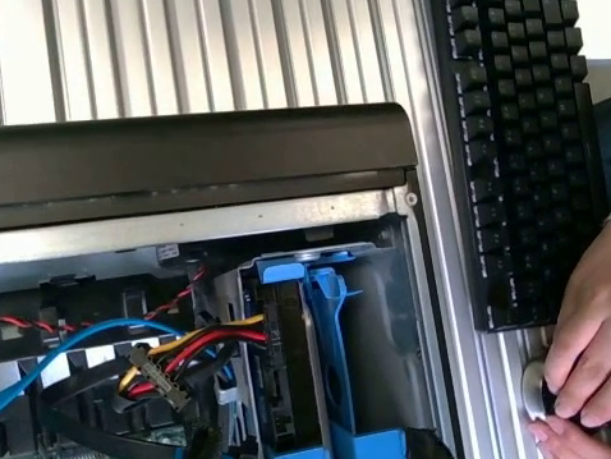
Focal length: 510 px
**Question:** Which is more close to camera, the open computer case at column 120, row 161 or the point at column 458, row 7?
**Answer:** open computer case at column 120, row 161

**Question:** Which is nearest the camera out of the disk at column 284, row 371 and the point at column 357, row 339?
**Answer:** disk at column 284, row 371

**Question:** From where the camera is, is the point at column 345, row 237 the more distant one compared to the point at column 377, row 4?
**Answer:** No.

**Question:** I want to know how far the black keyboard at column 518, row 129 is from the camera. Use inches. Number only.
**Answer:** 15.5

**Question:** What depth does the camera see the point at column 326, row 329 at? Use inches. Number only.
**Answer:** 9.0

